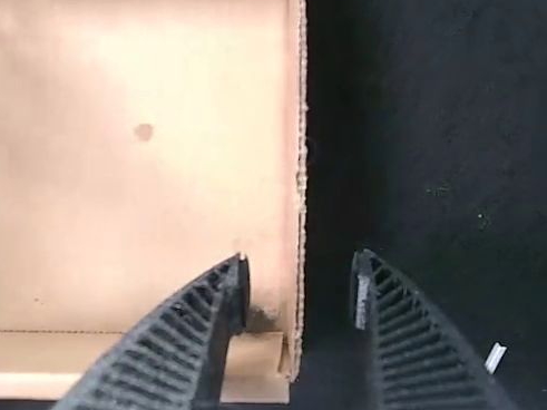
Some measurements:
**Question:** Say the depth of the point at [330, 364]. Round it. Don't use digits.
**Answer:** seventeen centimetres

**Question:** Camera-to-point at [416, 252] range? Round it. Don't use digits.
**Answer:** seventeen centimetres

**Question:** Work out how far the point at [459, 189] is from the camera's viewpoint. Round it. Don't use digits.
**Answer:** eighteen centimetres

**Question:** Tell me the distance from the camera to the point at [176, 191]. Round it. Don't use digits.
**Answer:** eighteen centimetres

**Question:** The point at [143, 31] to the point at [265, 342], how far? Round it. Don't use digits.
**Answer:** twelve centimetres

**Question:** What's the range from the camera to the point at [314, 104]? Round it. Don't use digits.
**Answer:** eighteen centimetres

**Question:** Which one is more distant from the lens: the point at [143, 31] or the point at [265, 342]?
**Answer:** the point at [143, 31]

